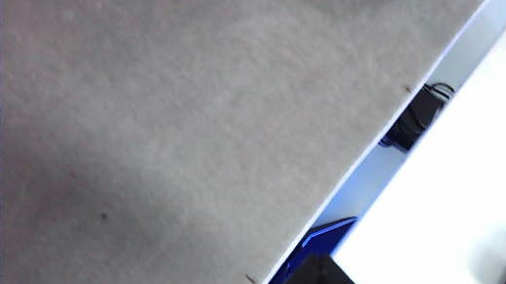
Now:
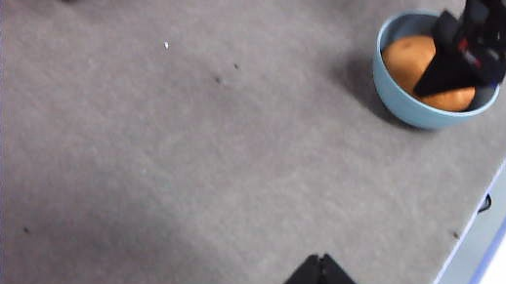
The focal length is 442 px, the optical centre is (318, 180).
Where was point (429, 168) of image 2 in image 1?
[388, 26]
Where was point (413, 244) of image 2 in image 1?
[366, 94]
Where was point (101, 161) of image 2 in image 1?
out of view
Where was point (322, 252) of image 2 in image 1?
[277, 94]
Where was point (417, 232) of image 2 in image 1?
[371, 84]
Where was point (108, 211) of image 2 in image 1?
[63, 39]
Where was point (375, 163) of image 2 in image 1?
[334, 17]
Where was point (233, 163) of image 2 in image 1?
[190, 5]
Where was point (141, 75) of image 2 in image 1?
out of view
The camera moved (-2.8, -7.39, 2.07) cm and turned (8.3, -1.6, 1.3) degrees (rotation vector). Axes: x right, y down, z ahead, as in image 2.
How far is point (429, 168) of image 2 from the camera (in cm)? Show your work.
In image 1: (388, 26)
Lens distortion: small
With the camera's turn undone = (388, 26) rotated by (-8.3, 1.6, -1.3) degrees = (395, 93)
Shift in y = 93 − 168 = -75 px
Pixels from centre = 93 − 180 = -87 px
Depth = (focal length × move down − pixels from centre × move ahead) / shift = (442 × (-7.39) − (-87) × 2.07) / (-75) = (-3266.38 − (-180.09)) / (-75) = -3086.29 / (-75) = 41.2 cm
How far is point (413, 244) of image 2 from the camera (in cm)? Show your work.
In image 1: (366, 94)
Lens distortion: small
With the camera's turn undone = (366, 94) rotated by (-8.3, 1.6, -1.3) degrees = (376, 158)
Shift in y = 158 − 244 = -86 px
Pixels from centre = 158 − 180 = -22 px
Depth = (focal length × move down − pixels from centre × move ahead) / shift = (442 × (-7.39) − (-22) × 2.07) / (-86) = (-3266.38 − (-45.54)) / (-86) = -3220.84 / (-86) = 37.5 cm
